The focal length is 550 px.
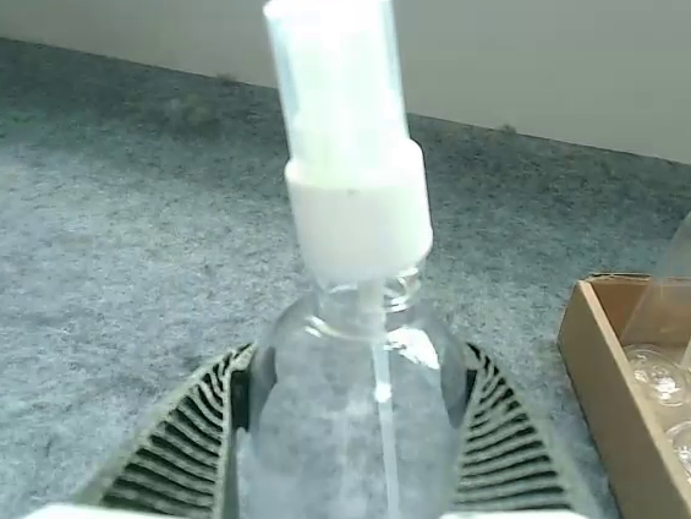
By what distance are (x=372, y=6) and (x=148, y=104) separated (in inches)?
16.73

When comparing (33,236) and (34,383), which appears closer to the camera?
(34,383)

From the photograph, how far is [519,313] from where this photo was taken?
28.6cm

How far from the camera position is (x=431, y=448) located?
94mm

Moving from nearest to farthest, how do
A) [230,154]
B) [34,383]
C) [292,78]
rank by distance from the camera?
1. [292,78]
2. [34,383]
3. [230,154]

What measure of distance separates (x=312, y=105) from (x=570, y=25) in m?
0.374

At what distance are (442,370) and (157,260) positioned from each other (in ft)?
0.795

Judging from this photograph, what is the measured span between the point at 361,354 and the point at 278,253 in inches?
9.02

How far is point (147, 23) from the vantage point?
0.483 metres

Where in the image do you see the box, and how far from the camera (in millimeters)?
(597, 358), 226 millimeters

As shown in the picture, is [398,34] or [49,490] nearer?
[49,490]

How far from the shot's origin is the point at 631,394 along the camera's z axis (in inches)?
7.91

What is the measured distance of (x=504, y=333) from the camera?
275 millimetres

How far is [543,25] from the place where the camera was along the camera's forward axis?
0.384 meters

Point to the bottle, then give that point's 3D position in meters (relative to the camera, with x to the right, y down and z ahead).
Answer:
(358,443), at (0.002, 0.030, 0.091)

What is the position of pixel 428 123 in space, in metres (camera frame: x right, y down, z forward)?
(0.067, -0.110, 0.439)

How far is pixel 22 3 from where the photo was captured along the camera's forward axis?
51.0 centimetres

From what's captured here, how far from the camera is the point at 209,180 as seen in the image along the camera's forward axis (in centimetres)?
36.8

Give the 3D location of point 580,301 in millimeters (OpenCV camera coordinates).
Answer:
(103, 19, 242)
